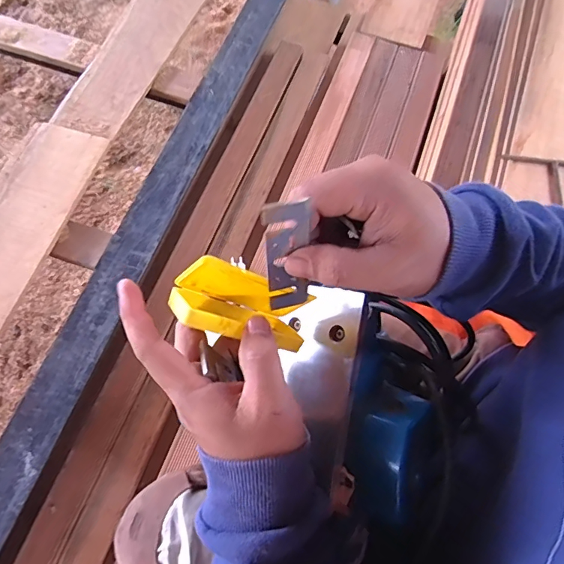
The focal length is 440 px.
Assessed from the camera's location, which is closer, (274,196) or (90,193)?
(274,196)

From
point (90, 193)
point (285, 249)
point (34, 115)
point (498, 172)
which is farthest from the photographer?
point (34, 115)

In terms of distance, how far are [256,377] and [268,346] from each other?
19mm

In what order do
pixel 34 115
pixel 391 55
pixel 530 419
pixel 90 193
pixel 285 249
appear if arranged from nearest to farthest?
pixel 285 249 → pixel 530 419 → pixel 391 55 → pixel 90 193 → pixel 34 115

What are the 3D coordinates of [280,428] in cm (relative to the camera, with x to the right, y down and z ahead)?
(-0.1, 8.4, 25.1)

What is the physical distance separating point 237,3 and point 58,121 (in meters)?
1.915

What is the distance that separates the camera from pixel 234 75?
115.8 cm

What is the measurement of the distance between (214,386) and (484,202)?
20.1 centimetres

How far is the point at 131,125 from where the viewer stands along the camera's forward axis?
2229 millimetres

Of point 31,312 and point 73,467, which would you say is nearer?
point 73,467

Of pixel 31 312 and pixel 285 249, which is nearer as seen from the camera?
pixel 285 249

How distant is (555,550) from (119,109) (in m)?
1.143

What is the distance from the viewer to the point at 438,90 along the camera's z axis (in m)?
1.269

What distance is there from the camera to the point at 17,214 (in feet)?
3.070

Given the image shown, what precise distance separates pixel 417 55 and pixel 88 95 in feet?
2.954

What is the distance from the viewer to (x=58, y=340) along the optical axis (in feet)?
2.844

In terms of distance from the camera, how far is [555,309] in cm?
32.9

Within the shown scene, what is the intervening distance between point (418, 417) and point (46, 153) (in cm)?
100.3

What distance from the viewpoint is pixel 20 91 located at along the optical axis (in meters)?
2.268

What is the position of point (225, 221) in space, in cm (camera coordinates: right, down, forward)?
(-13.3, -14.2, 103.4)

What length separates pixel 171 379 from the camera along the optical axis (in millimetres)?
259

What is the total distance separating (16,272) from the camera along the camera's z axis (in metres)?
0.888

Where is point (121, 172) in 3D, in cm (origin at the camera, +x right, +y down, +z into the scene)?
(-75.1, -51.3, 205.3)
